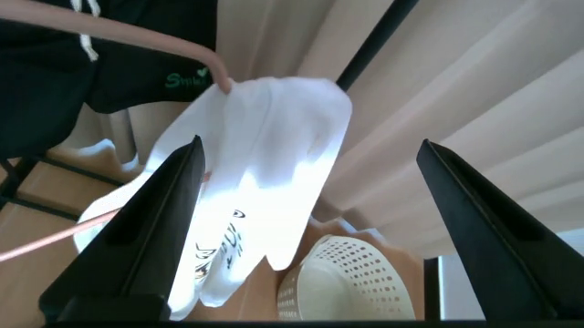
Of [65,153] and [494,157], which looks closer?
[494,157]

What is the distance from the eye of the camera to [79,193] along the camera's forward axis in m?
1.08

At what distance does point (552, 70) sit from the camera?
52.1 centimetres

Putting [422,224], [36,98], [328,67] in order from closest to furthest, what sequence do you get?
[36,98] → [328,67] → [422,224]

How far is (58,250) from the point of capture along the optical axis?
990mm

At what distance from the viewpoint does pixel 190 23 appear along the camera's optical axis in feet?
1.61

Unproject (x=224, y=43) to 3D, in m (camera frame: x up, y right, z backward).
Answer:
(0.258, -0.140, -0.635)

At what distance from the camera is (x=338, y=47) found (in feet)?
1.78

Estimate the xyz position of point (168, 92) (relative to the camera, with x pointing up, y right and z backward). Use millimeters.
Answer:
(148, -251, -613)

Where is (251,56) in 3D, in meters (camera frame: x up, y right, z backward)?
(0.257, -0.091, -0.707)

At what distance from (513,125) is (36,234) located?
141.4 cm

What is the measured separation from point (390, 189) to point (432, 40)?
22.98 inches

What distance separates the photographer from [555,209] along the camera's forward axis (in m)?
0.89

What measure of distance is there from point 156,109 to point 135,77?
329 millimetres

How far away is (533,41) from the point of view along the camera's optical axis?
1.593 ft

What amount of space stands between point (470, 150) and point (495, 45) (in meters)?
0.33

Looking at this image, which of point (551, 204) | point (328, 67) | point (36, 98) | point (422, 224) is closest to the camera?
point (36, 98)

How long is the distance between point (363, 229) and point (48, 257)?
120.4cm

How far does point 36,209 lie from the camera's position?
1012 mm

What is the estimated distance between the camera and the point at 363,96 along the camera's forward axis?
686 millimetres

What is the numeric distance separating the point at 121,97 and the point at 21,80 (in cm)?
17.4

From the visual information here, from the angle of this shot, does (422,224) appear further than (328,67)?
Yes

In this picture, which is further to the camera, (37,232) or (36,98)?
(37,232)
